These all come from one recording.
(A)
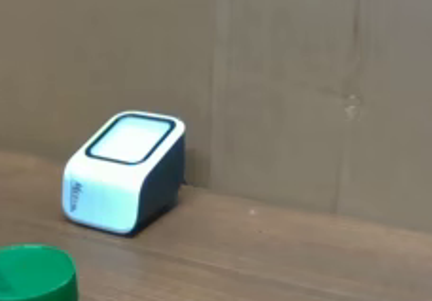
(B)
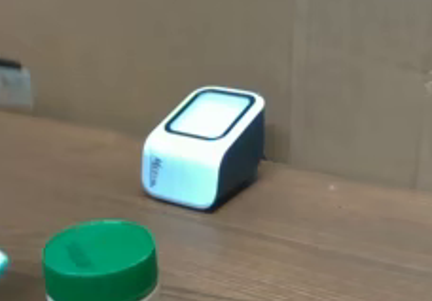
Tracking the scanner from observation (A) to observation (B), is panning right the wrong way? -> No
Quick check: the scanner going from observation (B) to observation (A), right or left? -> Left
